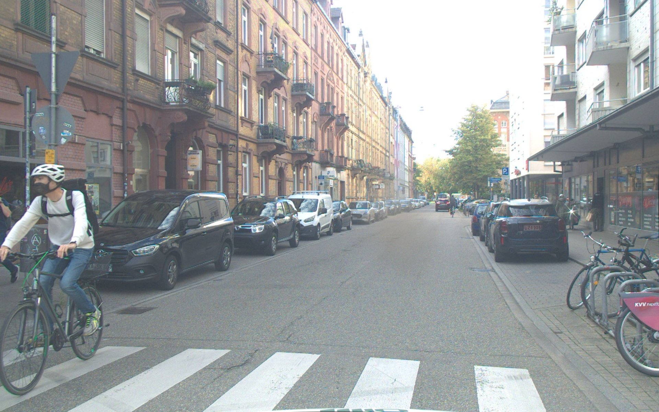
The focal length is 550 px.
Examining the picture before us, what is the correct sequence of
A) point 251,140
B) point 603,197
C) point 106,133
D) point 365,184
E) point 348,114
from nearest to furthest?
point 106,133 → point 603,197 → point 251,140 → point 348,114 → point 365,184

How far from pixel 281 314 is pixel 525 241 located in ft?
26.7

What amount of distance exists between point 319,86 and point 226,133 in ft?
62.2

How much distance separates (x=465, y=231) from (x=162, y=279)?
19.9 metres

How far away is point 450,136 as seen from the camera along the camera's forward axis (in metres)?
69.2

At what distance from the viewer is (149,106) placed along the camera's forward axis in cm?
1832

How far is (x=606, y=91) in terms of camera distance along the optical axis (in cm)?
2172

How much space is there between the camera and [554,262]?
14016 mm

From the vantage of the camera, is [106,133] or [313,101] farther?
[313,101]

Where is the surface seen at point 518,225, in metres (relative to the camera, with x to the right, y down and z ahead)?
(4.66, 0.54, 14.06)

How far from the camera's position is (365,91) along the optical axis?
66685mm

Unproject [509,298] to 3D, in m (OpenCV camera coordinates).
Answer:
(2.87, 1.50, 9.14)

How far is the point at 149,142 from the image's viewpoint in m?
19.0

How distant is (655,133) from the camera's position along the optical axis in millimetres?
16408

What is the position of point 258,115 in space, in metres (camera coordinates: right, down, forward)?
(-4.06, -4.41, 29.38)

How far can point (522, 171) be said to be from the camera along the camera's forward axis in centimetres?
4998

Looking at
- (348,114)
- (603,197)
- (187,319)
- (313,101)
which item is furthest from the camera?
(348,114)

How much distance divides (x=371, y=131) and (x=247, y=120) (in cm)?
4539

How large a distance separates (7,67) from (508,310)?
38.9ft

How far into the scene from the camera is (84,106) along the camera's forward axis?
15.4 meters

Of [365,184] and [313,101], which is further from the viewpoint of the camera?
[365,184]

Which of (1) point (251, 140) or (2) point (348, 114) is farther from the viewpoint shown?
(2) point (348, 114)

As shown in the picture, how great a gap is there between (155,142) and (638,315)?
1694cm
